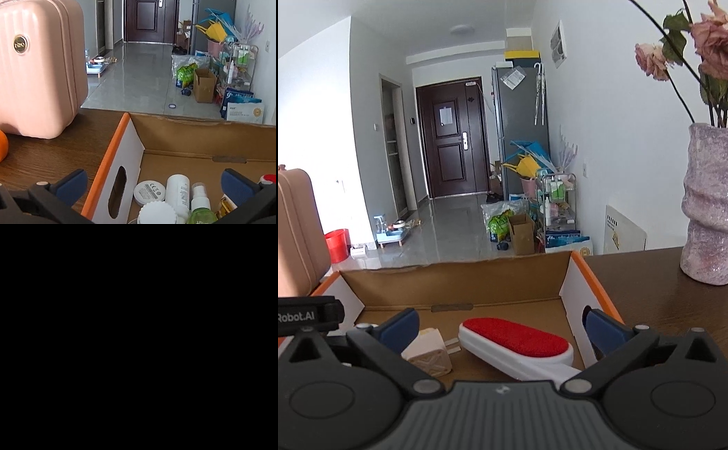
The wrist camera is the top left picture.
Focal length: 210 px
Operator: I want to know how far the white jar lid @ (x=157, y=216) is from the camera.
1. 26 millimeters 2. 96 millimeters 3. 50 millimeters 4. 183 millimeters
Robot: 4.
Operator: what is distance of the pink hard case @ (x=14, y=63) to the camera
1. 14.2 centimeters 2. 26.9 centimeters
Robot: 2.
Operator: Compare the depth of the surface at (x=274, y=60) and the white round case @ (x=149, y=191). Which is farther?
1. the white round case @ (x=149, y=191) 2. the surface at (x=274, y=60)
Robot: 2.
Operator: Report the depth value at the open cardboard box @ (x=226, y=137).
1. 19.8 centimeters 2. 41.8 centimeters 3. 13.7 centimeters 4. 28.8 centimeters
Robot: 4.
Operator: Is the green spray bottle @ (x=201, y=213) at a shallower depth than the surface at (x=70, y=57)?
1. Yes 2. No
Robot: 1.
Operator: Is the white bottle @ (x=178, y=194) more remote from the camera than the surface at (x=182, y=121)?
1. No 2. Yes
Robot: 1.
